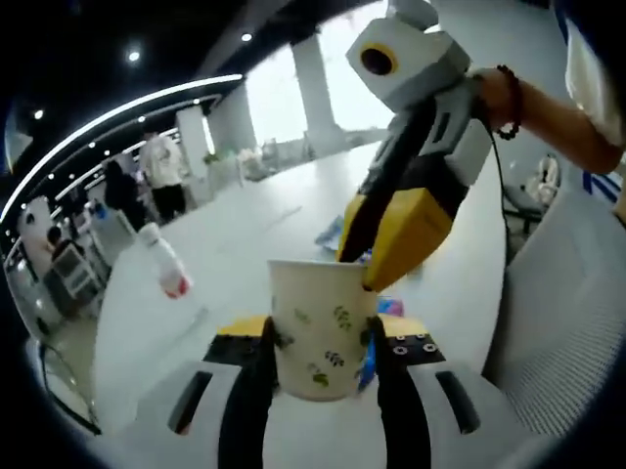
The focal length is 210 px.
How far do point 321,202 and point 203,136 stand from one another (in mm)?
5388

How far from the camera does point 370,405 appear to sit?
14.8 centimetres

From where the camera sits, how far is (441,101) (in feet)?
0.307

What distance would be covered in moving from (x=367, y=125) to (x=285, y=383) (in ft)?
8.915

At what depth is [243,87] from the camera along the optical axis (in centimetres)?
360.0

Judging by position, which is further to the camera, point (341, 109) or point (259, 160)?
point (259, 160)

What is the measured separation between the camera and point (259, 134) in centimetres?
396.0

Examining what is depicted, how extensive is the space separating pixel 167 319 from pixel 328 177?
2.772 feet

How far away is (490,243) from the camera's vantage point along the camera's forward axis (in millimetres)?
313

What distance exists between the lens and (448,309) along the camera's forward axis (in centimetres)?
22.7

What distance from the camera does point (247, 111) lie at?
12.695 ft

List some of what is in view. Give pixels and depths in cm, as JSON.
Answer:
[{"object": "white table", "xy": [245, 245], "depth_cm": 49.4}, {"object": "leaf-printed paper cup", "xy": [321, 327], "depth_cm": 9.2}]

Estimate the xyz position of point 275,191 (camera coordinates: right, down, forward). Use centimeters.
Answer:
(-20.5, -17.4, 89.8)

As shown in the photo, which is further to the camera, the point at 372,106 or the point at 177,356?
the point at 372,106

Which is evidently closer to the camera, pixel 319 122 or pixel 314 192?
pixel 314 192

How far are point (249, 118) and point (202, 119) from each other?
5.369 ft

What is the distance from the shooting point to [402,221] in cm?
8.4

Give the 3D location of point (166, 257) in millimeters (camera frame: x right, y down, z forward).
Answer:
(-226, 40, 240)
